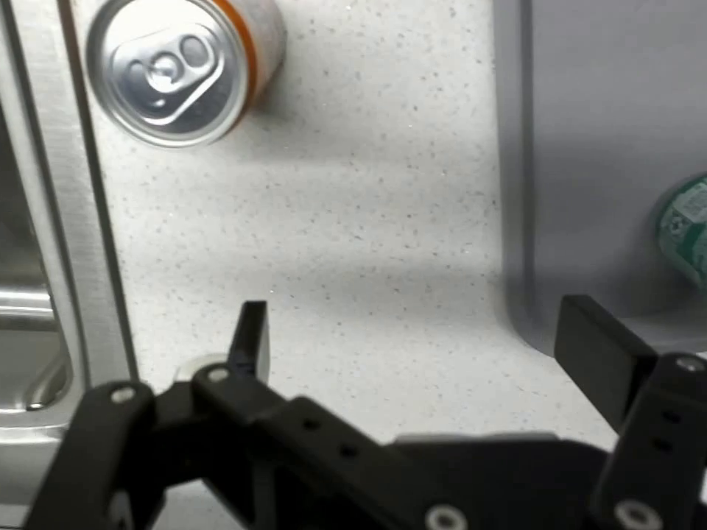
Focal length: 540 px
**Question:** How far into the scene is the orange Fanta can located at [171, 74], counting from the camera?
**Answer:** 17.2 centimetres

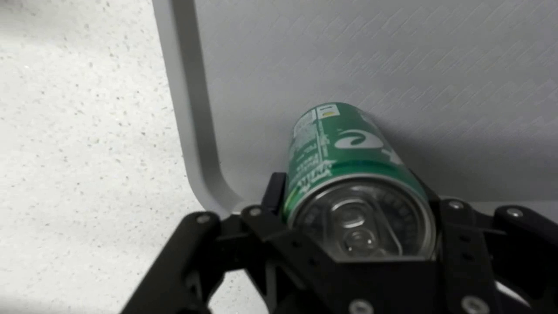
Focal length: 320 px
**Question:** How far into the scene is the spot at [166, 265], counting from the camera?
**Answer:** 9.2 centimetres

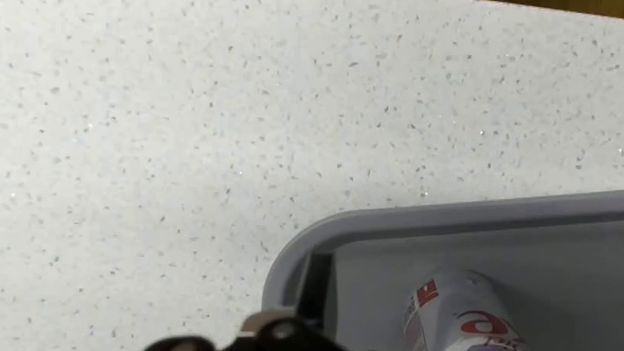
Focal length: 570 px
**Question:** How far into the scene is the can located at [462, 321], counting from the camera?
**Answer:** 23.7 centimetres

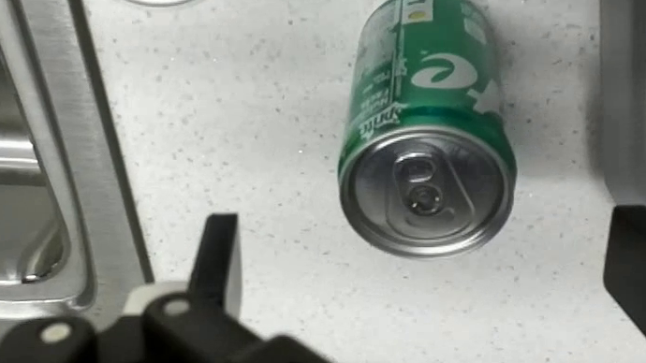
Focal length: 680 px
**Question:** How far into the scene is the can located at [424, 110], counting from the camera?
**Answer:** 20.6 centimetres

